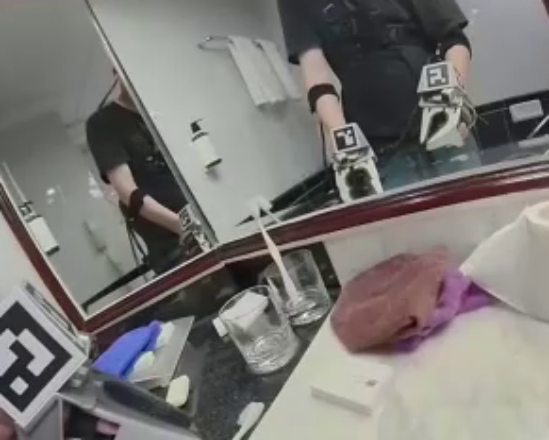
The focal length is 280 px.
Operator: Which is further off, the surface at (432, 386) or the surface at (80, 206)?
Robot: The surface at (80, 206).
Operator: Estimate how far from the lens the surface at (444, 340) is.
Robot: Approx. 25.7 cm.
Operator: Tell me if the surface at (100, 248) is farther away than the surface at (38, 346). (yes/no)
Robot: Yes.
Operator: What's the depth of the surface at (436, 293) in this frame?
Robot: Approx. 27.2 cm.
